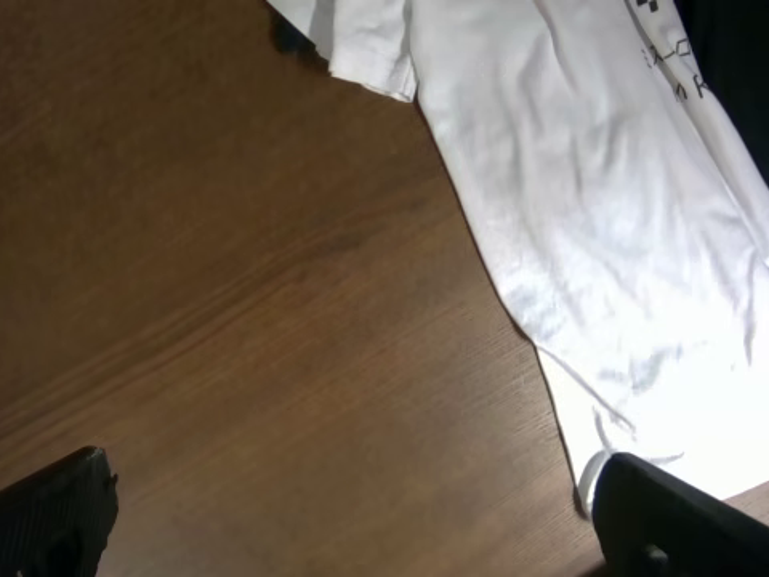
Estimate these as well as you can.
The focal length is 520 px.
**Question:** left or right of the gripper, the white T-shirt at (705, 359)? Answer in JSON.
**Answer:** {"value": "right"}

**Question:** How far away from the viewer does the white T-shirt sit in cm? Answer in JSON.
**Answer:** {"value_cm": 38.1}

